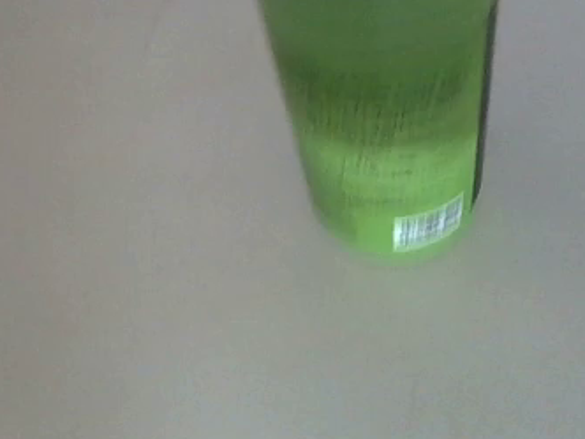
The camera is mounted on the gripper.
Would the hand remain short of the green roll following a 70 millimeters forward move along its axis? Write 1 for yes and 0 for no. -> 0
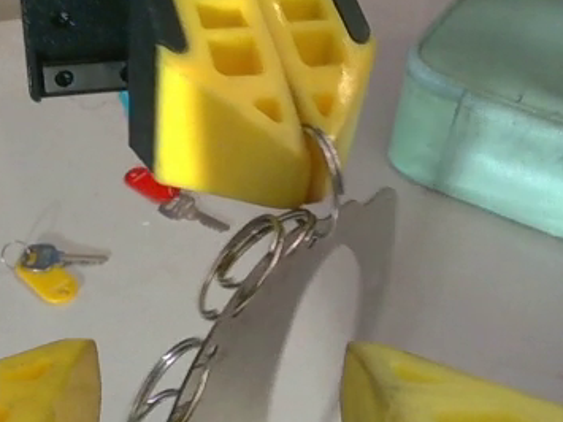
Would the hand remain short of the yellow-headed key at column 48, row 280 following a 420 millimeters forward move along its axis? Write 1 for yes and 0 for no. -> 0
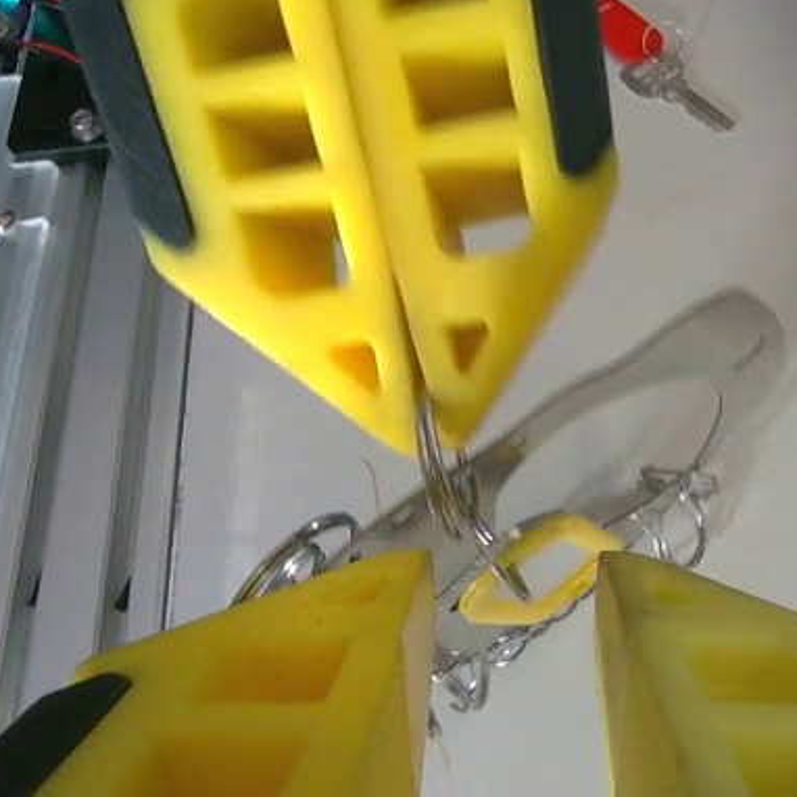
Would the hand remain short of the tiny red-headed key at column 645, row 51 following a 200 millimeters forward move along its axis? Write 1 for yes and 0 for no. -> 1
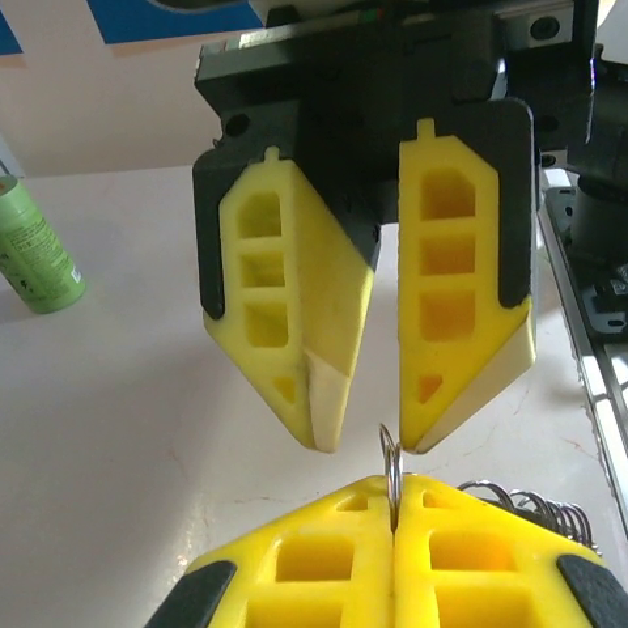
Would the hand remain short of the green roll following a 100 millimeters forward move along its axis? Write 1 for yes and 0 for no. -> 1
